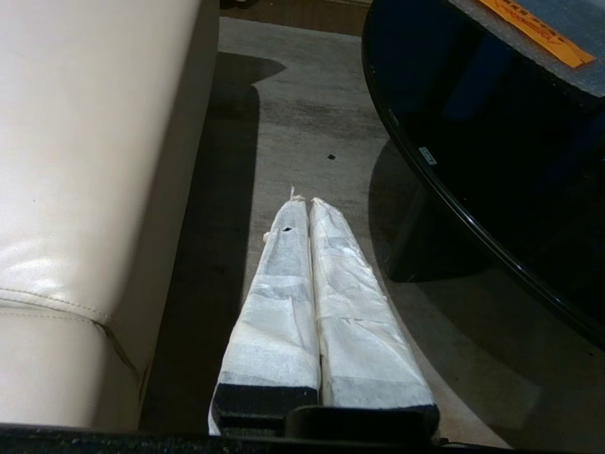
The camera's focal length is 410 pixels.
Q1. Range to the floor at pixel <305, 127>, in m? No need to be exact. Just the number.
A1. 1.10

Q2. how much further back is point <496, 323> compared to the couch at pixel <22, 189>
(in m) No need to be exact. Just the number.
A2. 0.52

Q3. Which is farther from the spot the photo was taken from, point <283, 82> or point <54, 122>?
A3. point <283, 82>

Q4. Which sits closer to the camera, point <128, 368> or point <187, 370>, in this frame?
A4. point <128, 368>

Q5. What's the depth of point <386, 164> in this frame, in m? No need to be exact. Just the number.
A5. 1.07

Q6. Range to point <553, 167>, in m? No need to be exact. Just the number.
A6. 0.48

Q7. The couch at pixel <22, 189> is how far from point <386, 164>, in m? No need to be exact. Just the number.
A7. 0.87

